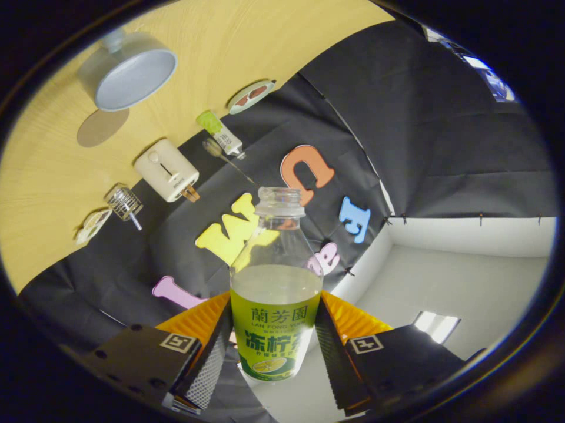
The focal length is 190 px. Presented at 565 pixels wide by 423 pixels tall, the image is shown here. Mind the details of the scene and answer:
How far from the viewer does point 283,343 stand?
9.6 cm

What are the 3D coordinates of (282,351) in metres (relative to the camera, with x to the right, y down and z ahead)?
(0.001, 0.111, 0.095)

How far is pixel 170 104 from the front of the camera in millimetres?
322

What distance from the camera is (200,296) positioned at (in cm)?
81.8

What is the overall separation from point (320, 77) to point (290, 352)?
122.8 centimetres

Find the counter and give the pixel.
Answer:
[225,53]

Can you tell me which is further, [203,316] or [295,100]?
[295,100]

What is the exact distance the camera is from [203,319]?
0.286 ft

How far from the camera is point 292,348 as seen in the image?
3.84 inches

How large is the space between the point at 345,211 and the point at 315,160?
42.9 centimetres

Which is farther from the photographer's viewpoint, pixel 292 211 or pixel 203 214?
pixel 203 214

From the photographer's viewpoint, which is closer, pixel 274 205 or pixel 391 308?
pixel 274 205

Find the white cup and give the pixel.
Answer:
(131, 73)

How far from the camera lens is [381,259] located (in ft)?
5.29

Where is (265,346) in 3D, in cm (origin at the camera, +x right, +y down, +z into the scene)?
(-1.1, 10.5, 9.5)

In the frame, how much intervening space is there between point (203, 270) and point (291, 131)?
0.90m

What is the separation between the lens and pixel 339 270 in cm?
128.7

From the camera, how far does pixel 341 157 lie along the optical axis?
1.06 metres

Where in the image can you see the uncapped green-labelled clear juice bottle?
(275, 294)

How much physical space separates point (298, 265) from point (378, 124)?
106.5 centimetres
